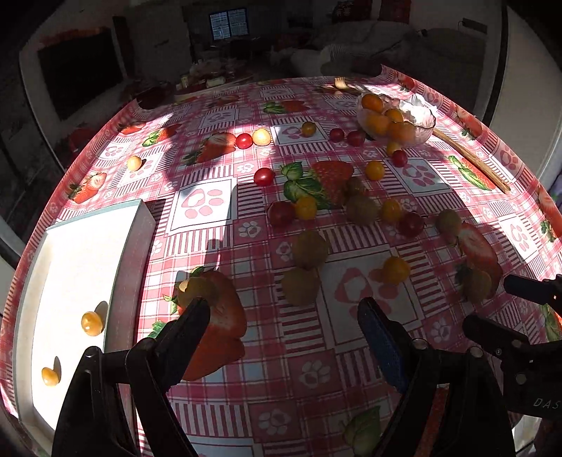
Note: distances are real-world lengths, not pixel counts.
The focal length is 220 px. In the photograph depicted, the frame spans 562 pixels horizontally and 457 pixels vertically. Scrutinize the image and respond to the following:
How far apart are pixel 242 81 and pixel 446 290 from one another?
1.899 metres

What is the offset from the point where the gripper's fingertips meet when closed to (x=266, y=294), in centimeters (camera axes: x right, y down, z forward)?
(-1.1, 0.3, 1.8)

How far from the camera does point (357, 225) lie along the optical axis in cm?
17.8

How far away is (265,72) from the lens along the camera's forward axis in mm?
2552

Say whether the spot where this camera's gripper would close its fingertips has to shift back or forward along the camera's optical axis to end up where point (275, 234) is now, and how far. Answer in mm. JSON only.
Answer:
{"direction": "forward", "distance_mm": 48}

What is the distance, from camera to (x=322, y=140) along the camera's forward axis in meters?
0.266

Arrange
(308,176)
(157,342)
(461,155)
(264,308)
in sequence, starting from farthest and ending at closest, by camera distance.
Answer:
(461,155), (308,176), (264,308), (157,342)

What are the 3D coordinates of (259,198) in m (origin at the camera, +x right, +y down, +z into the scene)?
(-0.023, -0.041, 0.206)

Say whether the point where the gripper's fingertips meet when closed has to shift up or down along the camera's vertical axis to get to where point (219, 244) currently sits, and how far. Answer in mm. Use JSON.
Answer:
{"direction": "up", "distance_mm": 32}

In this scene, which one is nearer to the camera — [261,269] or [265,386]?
[265,386]

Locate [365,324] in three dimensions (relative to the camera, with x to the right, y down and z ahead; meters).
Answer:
(0.042, 0.042, 0.098)

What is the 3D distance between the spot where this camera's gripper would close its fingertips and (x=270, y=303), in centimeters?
1.8

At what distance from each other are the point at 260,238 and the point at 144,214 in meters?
0.110

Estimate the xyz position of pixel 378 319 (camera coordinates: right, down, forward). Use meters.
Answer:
(0.043, 0.036, 0.087)

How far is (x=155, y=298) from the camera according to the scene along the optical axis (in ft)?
0.490

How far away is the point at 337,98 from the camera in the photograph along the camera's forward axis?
1.243ft

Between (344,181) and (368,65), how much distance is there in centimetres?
117.8

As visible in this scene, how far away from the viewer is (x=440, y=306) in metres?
0.127

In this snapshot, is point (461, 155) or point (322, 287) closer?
point (322, 287)

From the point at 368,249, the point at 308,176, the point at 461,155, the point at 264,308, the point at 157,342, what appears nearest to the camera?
the point at 157,342

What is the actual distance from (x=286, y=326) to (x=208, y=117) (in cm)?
40.2

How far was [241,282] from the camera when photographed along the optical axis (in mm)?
155

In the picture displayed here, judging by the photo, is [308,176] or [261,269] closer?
[261,269]

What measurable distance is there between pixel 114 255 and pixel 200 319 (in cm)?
15.3

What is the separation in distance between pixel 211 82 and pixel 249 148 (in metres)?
1.599

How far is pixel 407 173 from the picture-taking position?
0.218 m

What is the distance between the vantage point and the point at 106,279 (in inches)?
6.18
